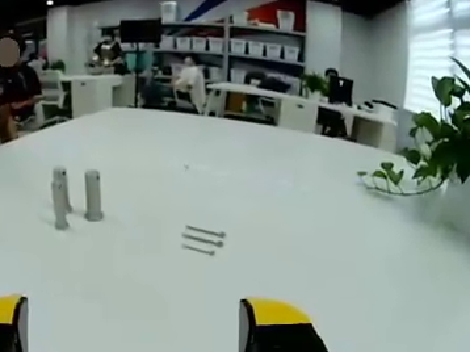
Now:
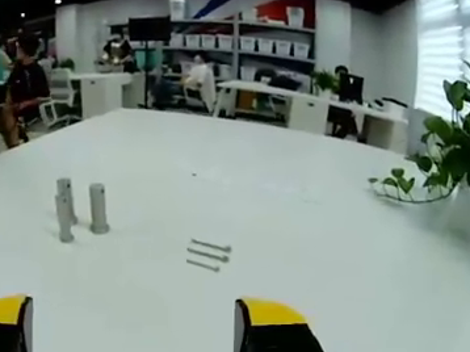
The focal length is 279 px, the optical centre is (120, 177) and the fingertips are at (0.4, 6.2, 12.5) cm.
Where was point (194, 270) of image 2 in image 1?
[189, 255]
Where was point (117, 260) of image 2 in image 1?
[112, 248]
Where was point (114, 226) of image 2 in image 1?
[109, 214]
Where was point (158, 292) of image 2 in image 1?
[154, 276]
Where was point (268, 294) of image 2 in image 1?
[270, 293]
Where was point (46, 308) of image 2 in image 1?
[43, 298]
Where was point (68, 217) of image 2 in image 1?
[64, 205]
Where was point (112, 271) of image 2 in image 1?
[107, 257]
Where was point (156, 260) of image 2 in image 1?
[151, 251]
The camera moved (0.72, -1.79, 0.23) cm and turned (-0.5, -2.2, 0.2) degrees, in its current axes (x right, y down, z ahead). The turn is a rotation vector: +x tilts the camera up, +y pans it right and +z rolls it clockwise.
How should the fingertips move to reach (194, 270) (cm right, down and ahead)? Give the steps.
Same point in image 1: (189, 255)
Lens distortion: too large to triangulate
Depth ~ 29.1 cm
Right of the camera ~ 8.3 cm
Down from the camera ~ 10.4 cm
From the fingertips = (right, down, depth) - fingertips = (8.3, 10.4, 29.1) - (0.4, 6.2, 12.5) = (7.9, 4.2, 16.6) cm
Would the fingertips close on that exact spot? no
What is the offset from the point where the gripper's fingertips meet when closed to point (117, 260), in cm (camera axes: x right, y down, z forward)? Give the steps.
Same point in image 1: (112, 248)
Lens distortion: too large to triangulate
Depth ~ 31.2 cm
Right of the camera ~ -0.3 cm
Down from the camera ~ 9.6 cm
From the fingertips = (right, down, depth) - fingertips = (-0.3, 9.6, 31.2) - (0.4, 6.2, 12.5) = (-0.7, 3.4, 18.7) cm
Would the fingertips close on that exact spot? no
